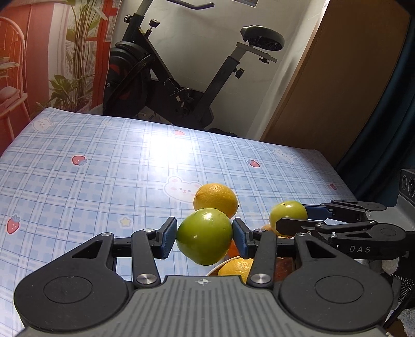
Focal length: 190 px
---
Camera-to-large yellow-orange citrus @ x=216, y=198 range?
Around 239 millimetres

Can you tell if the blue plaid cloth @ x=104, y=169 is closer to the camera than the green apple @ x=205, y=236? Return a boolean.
False

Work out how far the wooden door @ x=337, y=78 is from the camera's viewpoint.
Around 442 millimetres

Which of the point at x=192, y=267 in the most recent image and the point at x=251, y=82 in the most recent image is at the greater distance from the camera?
The point at x=251, y=82 in the most recent image

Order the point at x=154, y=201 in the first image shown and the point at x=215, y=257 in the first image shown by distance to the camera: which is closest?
The point at x=215, y=257 in the first image shown

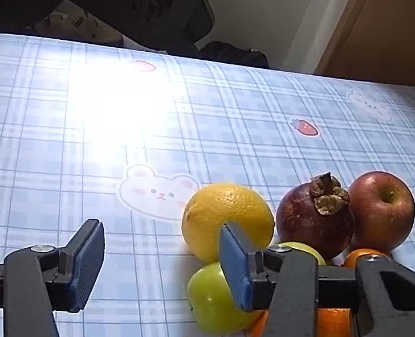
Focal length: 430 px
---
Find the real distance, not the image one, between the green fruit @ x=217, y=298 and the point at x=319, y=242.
Around 90 millimetres

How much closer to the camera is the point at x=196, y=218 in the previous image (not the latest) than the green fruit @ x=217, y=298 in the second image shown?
85 millimetres

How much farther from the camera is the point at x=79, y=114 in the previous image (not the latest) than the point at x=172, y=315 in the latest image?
124 millimetres

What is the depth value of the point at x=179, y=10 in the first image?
Around 869 millimetres

